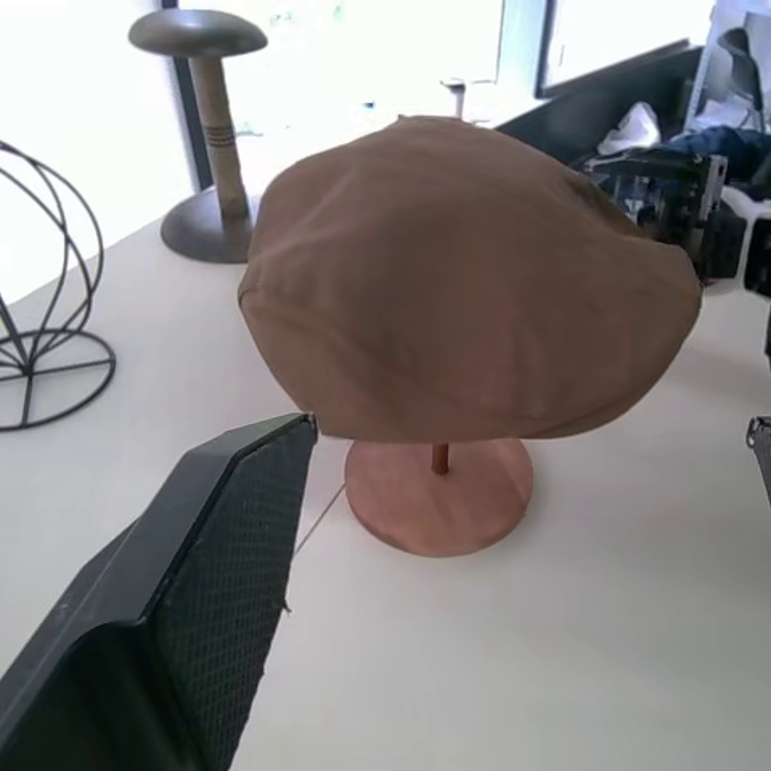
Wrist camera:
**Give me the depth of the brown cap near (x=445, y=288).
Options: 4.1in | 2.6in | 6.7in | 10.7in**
10.7in

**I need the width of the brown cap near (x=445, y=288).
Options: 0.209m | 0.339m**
0.209m

